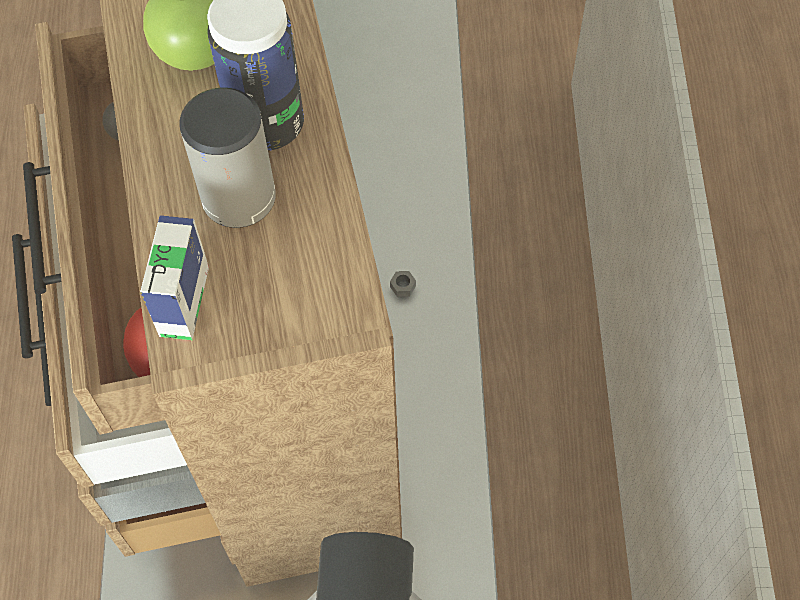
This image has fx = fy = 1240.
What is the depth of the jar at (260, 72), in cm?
103.6
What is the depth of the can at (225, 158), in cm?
103.1
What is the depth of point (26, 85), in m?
2.744
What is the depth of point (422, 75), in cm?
193.5
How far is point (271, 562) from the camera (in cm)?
149.9
